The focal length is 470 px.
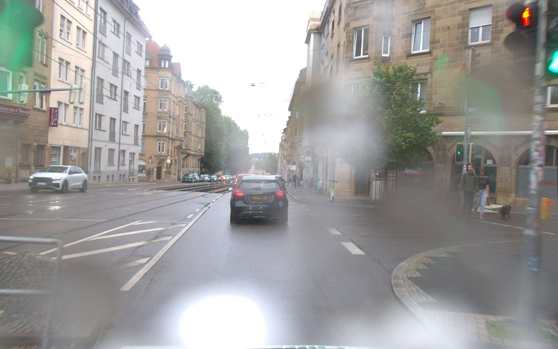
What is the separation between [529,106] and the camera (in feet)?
78.0

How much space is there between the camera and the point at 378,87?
938 inches

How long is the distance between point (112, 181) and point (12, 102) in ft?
75.7

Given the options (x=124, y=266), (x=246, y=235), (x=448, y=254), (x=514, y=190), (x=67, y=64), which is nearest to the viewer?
(x=124, y=266)

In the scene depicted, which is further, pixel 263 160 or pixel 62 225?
pixel 263 160

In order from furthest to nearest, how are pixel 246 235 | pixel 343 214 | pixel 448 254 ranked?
pixel 343 214, pixel 246 235, pixel 448 254

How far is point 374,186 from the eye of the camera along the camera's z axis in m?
29.7

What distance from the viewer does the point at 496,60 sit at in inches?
981

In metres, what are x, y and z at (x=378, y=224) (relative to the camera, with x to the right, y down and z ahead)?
(2.77, 1.47, 13.76)

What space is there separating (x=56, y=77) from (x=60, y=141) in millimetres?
5191

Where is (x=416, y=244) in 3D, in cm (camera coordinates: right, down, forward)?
(276, 144, 972)

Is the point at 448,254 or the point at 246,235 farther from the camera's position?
the point at 246,235

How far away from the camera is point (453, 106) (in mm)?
26226

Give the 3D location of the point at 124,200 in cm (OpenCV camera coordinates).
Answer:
(-771, 132, 2273)

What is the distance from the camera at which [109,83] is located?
51.8m

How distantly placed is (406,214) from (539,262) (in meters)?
13.7

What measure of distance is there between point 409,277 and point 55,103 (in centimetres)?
3948

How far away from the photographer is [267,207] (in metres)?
13.6

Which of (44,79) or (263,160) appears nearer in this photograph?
(263,160)

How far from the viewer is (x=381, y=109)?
943 inches

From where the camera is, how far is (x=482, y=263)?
7.62m

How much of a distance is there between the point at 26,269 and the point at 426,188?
24.6 metres

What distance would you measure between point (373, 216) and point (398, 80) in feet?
32.2
